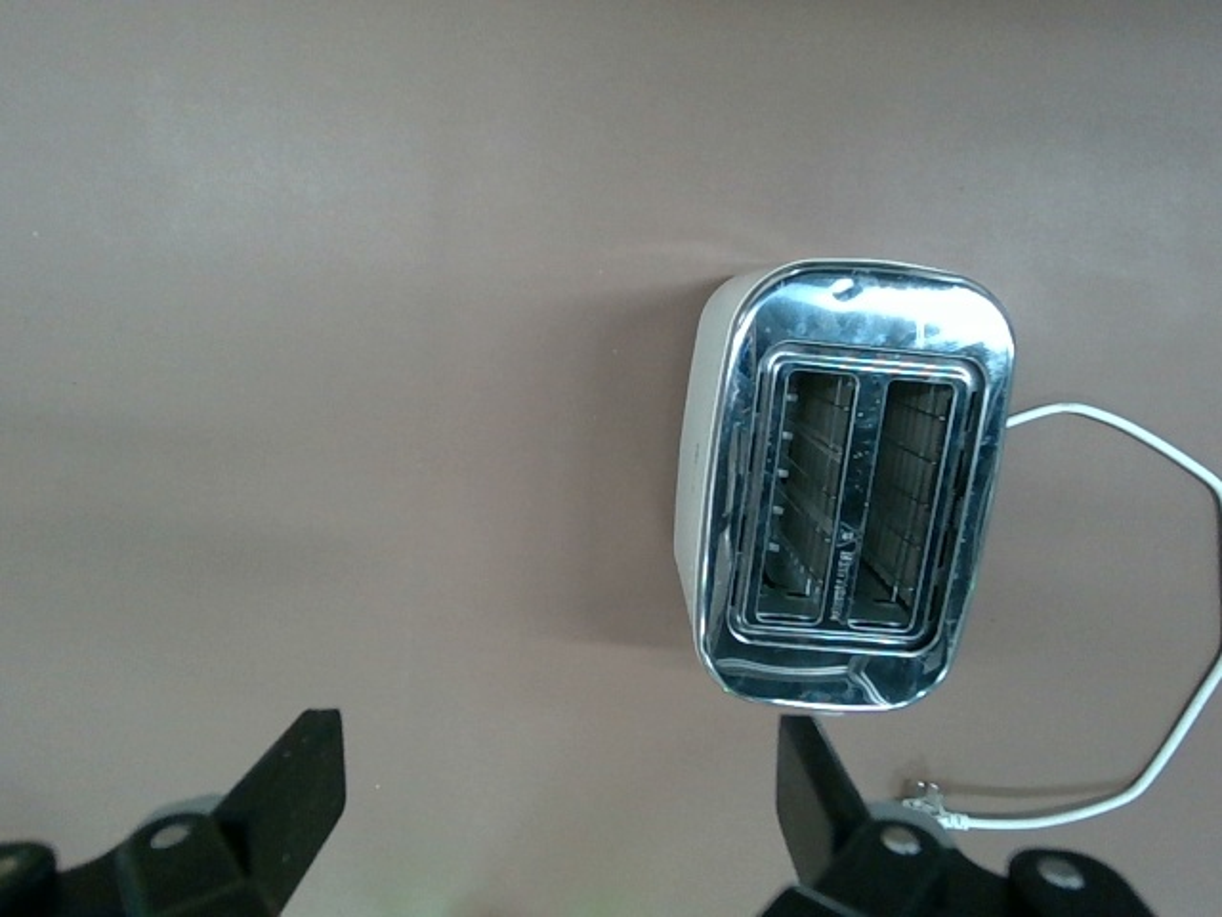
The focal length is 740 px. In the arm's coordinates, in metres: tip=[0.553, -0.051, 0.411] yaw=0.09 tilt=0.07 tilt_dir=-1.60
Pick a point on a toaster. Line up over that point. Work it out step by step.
Toaster: pixel (850, 488)
Going straight down, the gripper lands at: (600, 438)
Error right in the image ≈ 0.135 m
Error up in the image ≈ 0.002 m
Image right, in the arm's axes = (cos(yaw), sin(yaw)) = (cos(0.09), sin(0.09)) = (0.996, 0.090)
Image up, in the arm's axes = (-sin(yaw), cos(yaw)) = (-0.090, 0.996)
Move = error right × image right + error up × image up = 0.135 × (0.996, 0.090) + 0.002 × (-0.090, 0.996) = (0.134, 0.014) m
Target = tip + move = (0.553, -0.051) + (0.134, 0.014) = (0.687, -0.037) m
Distance to move = √(0.134² + 0.014²) = 0.135 m
Lined up already (within 0.02 m)? 0.135 ≥ 0.02, so no
